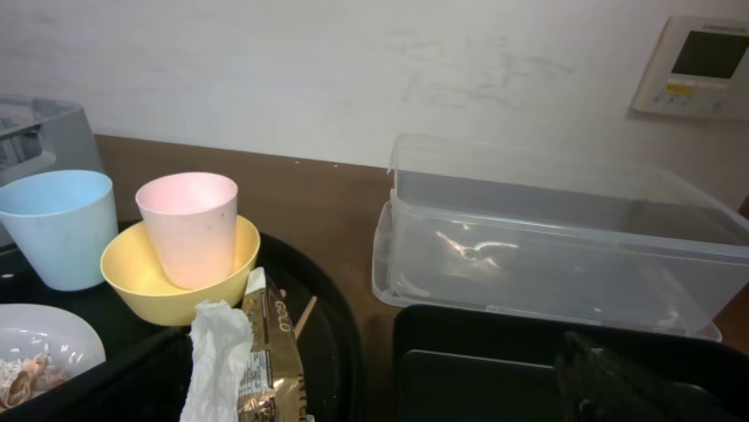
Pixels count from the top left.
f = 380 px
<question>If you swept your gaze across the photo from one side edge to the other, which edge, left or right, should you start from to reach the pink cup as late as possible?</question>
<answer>right</answer>
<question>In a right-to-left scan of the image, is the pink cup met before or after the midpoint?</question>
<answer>after</answer>
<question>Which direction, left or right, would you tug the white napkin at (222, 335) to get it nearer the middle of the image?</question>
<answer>right</answer>
